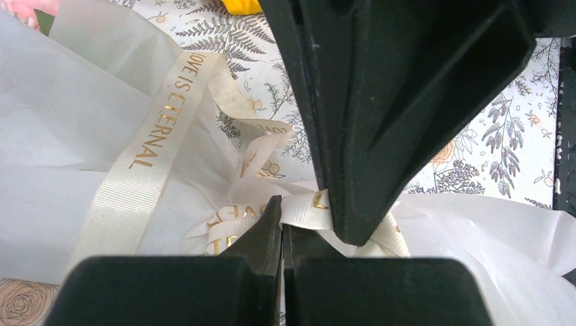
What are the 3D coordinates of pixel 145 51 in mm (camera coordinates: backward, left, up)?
(-196, 98, 77)

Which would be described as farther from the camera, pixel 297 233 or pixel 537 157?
pixel 537 157

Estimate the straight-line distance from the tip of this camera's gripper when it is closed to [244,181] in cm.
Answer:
2.8

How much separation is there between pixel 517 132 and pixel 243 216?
10.57 inches

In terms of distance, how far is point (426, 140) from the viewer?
9.2 cm

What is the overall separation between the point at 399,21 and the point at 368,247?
74 millimetres

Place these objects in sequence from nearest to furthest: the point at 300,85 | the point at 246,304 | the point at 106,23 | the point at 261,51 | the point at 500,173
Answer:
the point at 246,304
the point at 300,85
the point at 106,23
the point at 500,173
the point at 261,51

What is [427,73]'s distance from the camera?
0.076 m

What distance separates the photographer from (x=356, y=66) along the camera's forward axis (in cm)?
6.4

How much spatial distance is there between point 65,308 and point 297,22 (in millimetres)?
68

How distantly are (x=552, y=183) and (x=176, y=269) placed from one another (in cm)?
32.0

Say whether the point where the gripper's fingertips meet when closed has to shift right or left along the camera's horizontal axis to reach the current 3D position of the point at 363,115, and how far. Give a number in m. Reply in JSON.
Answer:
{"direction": "right", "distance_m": 0.021}

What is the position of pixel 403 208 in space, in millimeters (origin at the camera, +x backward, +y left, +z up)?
(-167, -65, -25)

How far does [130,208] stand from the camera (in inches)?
5.43

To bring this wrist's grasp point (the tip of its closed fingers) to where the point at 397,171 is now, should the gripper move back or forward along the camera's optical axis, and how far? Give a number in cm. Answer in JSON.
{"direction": "back", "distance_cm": 5.5}

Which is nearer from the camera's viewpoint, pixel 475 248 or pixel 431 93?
pixel 431 93

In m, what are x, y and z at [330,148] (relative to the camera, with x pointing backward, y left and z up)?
(-0.081, -0.011, 0.005)

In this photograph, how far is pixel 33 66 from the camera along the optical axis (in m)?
0.158

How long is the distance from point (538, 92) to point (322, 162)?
318mm

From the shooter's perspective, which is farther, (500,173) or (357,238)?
(500,173)

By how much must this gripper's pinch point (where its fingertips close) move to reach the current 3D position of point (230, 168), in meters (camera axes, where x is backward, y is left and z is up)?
(-0.027, 0.033, 0.018)

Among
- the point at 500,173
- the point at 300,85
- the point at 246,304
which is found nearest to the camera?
the point at 246,304

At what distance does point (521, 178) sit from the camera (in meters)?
0.248

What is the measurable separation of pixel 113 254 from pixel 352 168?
11.9cm

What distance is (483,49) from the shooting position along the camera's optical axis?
82 mm

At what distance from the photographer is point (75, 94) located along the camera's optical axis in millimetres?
162

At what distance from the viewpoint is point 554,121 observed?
0.896 feet
